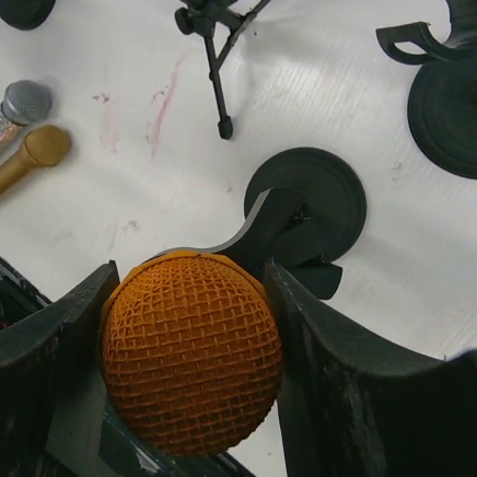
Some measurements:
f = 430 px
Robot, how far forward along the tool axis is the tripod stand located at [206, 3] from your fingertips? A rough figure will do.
25 cm along the approach axis.

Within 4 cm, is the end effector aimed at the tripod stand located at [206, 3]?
yes

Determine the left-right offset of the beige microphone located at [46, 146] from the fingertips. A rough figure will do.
My estimate is 18 cm left.

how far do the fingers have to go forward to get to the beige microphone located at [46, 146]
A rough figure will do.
About 31 cm along the axis.

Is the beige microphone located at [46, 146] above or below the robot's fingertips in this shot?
The beige microphone located at [46, 146] appears above the robot's fingertips in the shot.

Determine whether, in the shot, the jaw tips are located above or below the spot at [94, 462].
The jaw tips appear above the spot at [94, 462] in the shot.

